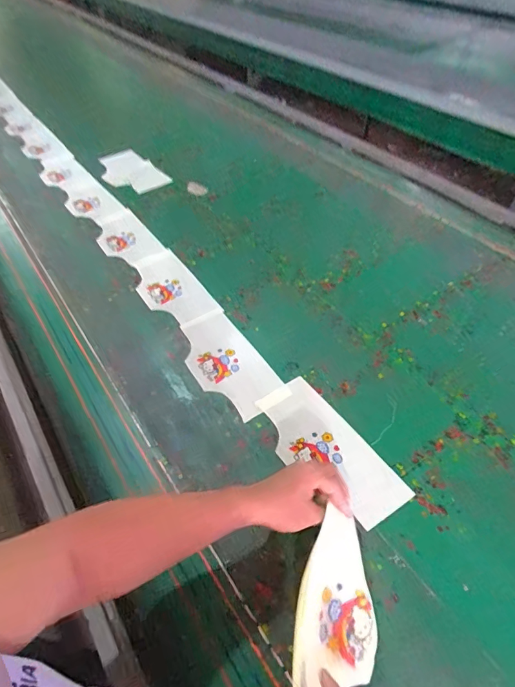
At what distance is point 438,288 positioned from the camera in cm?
97.6

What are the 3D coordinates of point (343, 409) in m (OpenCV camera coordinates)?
(0.160, 0.122, 0.762)

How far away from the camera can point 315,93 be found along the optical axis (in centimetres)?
238.4

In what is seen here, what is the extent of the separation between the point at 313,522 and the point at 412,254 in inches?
32.29

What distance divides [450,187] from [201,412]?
4.039 ft

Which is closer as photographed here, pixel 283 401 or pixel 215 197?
pixel 283 401

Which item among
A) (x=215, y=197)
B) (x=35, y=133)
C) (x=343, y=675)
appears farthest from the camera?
(x=35, y=133)

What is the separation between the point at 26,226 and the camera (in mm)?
1337

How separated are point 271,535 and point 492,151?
1708 millimetres

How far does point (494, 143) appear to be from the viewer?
1.599 m

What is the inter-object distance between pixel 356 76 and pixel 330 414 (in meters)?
2.070

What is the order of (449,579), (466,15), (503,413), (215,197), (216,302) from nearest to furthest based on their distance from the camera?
1. (449,579)
2. (503,413)
3. (216,302)
4. (215,197)
5. (466,15)

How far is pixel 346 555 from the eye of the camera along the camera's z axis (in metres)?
0.549

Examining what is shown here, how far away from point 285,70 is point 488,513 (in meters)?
2.351

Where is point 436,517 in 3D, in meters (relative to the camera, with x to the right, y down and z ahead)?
(0.273, 0.265, 0.625)

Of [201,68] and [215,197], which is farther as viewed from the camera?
[201,68]

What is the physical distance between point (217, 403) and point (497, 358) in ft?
1.861

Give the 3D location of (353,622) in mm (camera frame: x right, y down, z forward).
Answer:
(120, 349, 513)

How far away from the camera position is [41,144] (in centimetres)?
145.0

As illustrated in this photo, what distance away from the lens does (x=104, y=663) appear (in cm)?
52.9

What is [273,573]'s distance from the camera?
57.1cm

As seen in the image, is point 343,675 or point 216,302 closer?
point 343,675

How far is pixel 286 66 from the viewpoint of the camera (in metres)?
2.164
